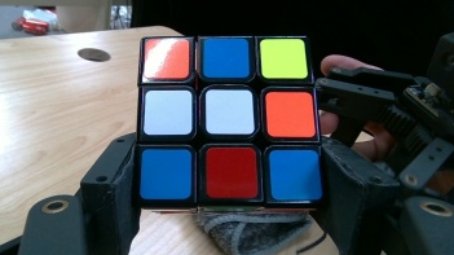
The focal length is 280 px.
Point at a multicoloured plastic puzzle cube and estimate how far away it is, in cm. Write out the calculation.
Position in the image: (228, 136)
Endpoints: (137, 122), (317, 122)
Span in the image = 317 - 137 = 180 px
True span ~ 5.9 cm
Depth = focal length * true span / span in the image = 280 * 5.9 / 180 = 9.2 cm
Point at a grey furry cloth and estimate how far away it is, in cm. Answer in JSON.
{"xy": [251, 236], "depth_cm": 23.0}
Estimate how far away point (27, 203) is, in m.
0.21
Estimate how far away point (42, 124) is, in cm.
28.3
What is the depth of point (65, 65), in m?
0.39
